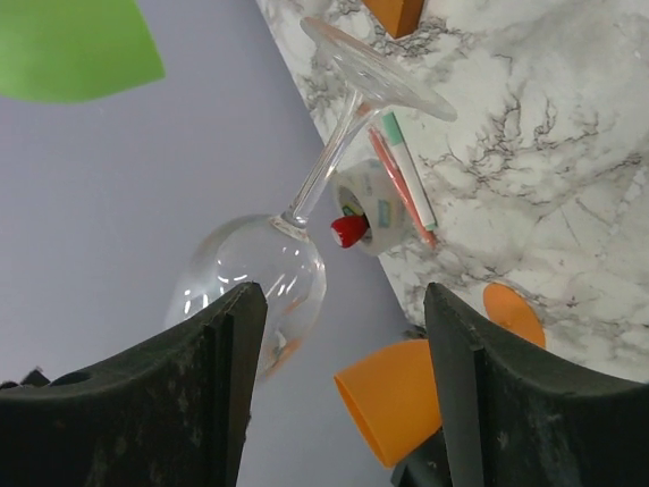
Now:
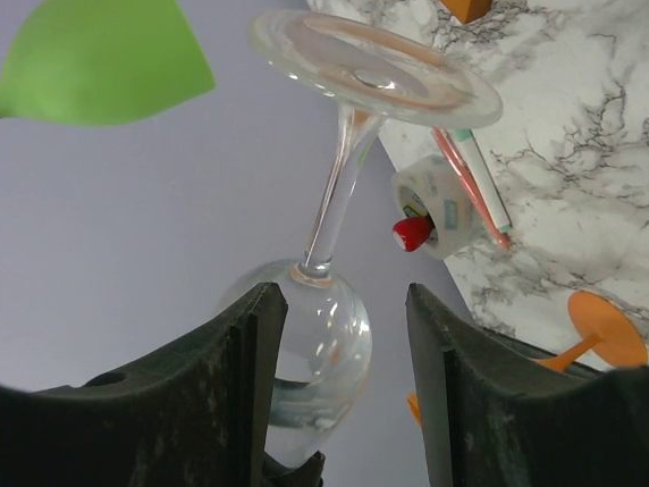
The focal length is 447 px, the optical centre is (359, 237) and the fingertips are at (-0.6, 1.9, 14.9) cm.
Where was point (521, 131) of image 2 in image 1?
[443, 137]
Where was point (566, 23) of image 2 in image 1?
[476, 44]
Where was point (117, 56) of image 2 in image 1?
[69, 37]
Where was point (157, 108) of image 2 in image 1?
[106, 90]
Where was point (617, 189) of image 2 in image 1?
[517, 188]
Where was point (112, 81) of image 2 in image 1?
[63, 60]
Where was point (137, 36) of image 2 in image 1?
[91, 21]
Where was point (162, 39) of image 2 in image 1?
[115, 25]
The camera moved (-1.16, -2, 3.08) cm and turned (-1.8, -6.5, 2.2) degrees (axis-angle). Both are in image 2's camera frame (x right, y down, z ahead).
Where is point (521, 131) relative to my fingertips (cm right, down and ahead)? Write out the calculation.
Match in image 1: (443, 137)
Lens distortion: small
With the camera's turn undone = (443, 137) rotated by (1.8, 6.5, -2.2) degrees = (493, 115)
Shift in x = 493 - 521 = -28 px
Pixels from centre = 493 - 359 = 134 px
Depth = (focal length * move right - pixels from centre * move ahead) / shift = (447 * (-1.16) - 134 * 3.08) / (-28) = (-518.52 - 412.72) / (-28) = -931.24 / (-28) = 33.3 cm
Right of the camera = (x - centre x) * depth / focal length = (521 - 359) * 33.3 / 447 = 12.1 cm
Down from the camera = (y - centre y) * depth / focal length = (131 - 237) * 33.3 / 447 = -7.9 cm
From the fingertips = (right, down, depth) - fingertips = (12.1, -7.9, 33.3) - (-0.6, 1.9, 14.9) = (12.7, -9.8, 18.4) cm
Would the fingertips close on that exact spot? no
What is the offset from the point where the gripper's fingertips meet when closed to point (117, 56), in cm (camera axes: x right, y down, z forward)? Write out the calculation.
Match in image 1: (69, 37)
Lens distortion: small
With the camera's turn undone = (69, 37) rotated by (1.8, 6.5, -2.2) degrees = (126, 43)
Shift in y = 43 - 56 = -13 px
Pixels from centre = 43 - 237 = -194 px
Depth = (focal length * move down - pixels from centre * move ahead) / shift = (447 * (-2) - (-194) * 3.08) / (-13) = (-894 - (-597.52)) / (-13) = -296.48 / (-13) = 22.8 cm
Right of the camera ~ -12.6 cm
Down from the camera ~ -9.4 cm
From the fingertips = (right, down, depth) - fingertips = (-12.6, -9.4, 22.8) - (-0.6, 1.9, 14.9) = (-12.0, -11.3, 7.9) cm
Would the fingertips close on that exact spot? no
